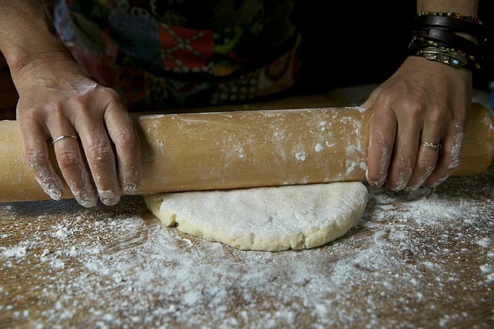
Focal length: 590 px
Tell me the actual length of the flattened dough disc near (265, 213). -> About 17.7 cm.
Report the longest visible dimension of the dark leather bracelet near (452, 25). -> About 6.6 cm.
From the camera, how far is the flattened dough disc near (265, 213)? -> About 50.3 cm.
